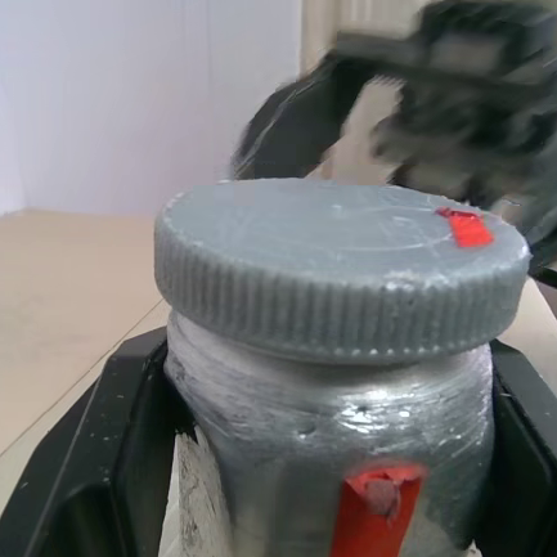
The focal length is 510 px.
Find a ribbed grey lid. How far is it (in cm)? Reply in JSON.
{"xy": [299, 269], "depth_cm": 5.7}
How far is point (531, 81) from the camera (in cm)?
11.6
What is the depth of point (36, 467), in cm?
6.3
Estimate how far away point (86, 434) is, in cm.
6.6
